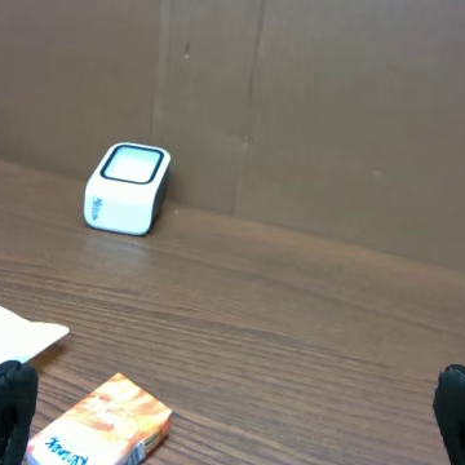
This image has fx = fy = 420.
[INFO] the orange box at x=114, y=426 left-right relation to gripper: left
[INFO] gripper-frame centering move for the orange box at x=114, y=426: left 7.7 cm, down 14.6 cm
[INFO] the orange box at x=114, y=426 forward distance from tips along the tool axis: 11.2 cm
